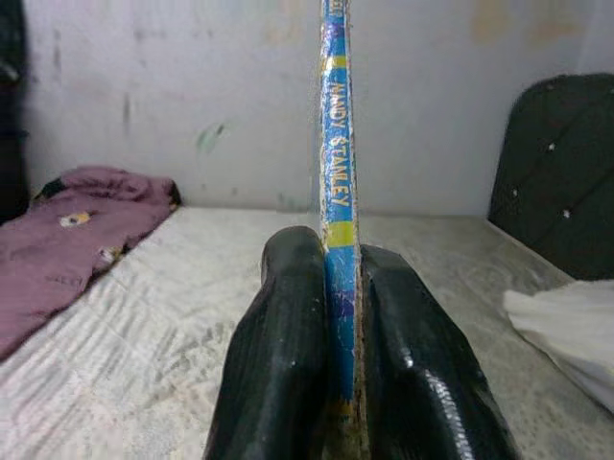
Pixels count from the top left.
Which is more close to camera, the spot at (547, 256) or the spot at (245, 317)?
Of the spot at (547, 256) and the spot at (245, 317), nearest the camera position is the spot at (245, 317).

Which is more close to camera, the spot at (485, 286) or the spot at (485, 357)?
Of the spot at (485, 286) and the spot at (485, 357), nearest the camera position is the spot at (485, 357).

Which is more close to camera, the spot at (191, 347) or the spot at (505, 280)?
Of the spot at (191, 347) and the spot at (505, 280), nearest the camera position is the spot at (191, 347).

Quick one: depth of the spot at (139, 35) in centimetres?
From the viewpoint of this photo, the spot at (139, 35) is 135.4 cm away.

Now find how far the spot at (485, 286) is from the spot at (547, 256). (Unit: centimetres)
Taking depth into account, the spot at (547, 256) and the spot at (485, 286) are 32.9 cm apart.

